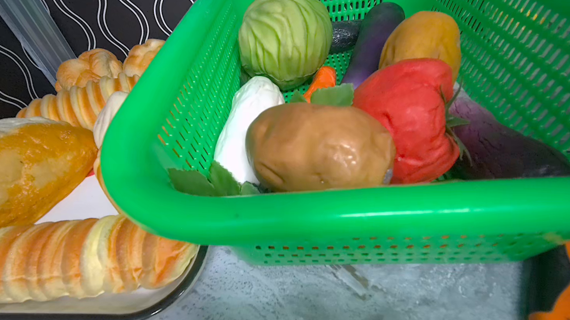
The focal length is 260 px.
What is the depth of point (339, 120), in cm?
12.1
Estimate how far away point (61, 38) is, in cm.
36.7
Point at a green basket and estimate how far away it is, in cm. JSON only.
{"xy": [555, 41], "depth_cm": 16.0}
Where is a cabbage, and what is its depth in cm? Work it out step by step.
Position in the image: (285, 30)
Edges: (243, 17), (327, 55)
Span in pixels = √((327 − 243)² + (55 − 17)²) = 92 px
Actual span ≈ 8.9 cm
Depth = focal length × actual span / span in pixels = 260 × 8.9 / 92 = 25.2 cm
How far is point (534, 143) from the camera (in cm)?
15.2
